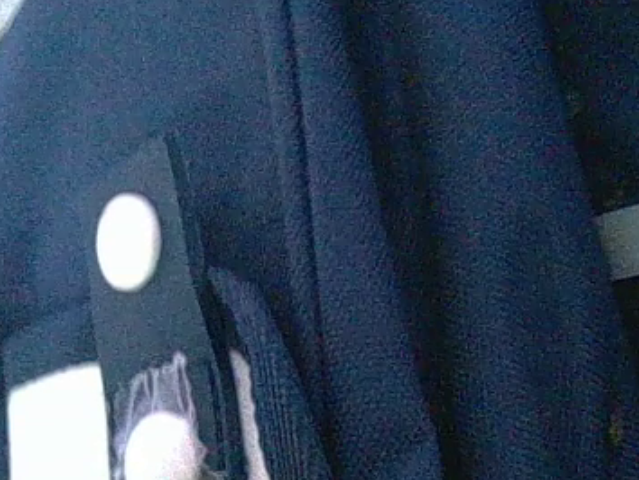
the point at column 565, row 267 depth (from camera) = 90 millimeters
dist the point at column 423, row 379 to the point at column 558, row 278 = 22 millimeters
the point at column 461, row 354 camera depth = 89 millimeters
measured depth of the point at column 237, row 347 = 103 millimeters
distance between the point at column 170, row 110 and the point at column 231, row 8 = 21 millimeters
